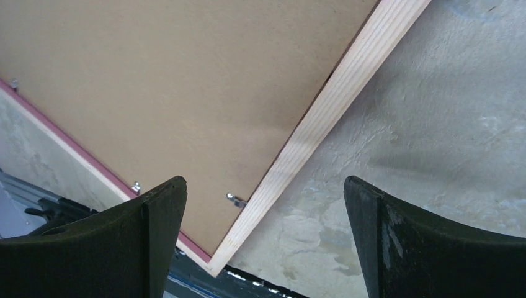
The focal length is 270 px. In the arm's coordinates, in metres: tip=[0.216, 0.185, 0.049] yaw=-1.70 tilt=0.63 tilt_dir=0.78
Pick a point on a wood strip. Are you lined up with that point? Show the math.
Wood strip: pixel (395, 15)
Going straight down, the gripper lands at: (292, 152)
Offset right in the image ≈ 0.046 m
Offset up in the image ≈ 0.083 m
Image right, in the arm's axes = (cos(yaw), sin(yaw)) = (cos(-1.70), sin(-1.70)) = (-0.129, -0.992)
Image up, in the arm's axes = (-sin(yaw), cos(yaw)) = (0.992, -0.129)
Move = offset right × image right + offset up × image up = 0.046 × (-0.129, -0.992) + 0.083 × (0.992, -0.129) = (0.076, -0.056) m
New position = tip + move = (0.216, 0.185) + (0.076, -0.056) = (0.292, 0.129) m
Distance to move = √(0.076² + (-0.056)²) = 0.094 m
Lined up (within 0.02 m)? 0.094 ≥ 0.02, so no
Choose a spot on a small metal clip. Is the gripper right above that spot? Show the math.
Small metal clip: pixel (240, 203)
Going straight down, the gripper lands at: (292, 152)
Offset right in the image ≈ -0.047 m
Offset up in the image ≈ -0.064 m
Image right, in the arm's axes = (cos(yaw), sin(yaw)) = (cos(-1.70), sin(-1.70)) = (-0.129, -0.992)
Image up, in the arm's axes = (-sin(yaw), cos(yaw)) = (0.992, -0.129)
Move = offset right × image right + offset up × image up = -0.047 × (-0.129, -0.992) + (-0.064) × (0.992, -0.129) = (-0.057, 0.055) m
New position = tip + move = (0.216, 0.185) + (-0.057, 0.055) = (0.159, 0.240) m
Distance to move = √((-0.057)² + 0.055²) = 0.079 m
Lined up (within 0.02 m)? 0.079 ≥ 0.02, so no
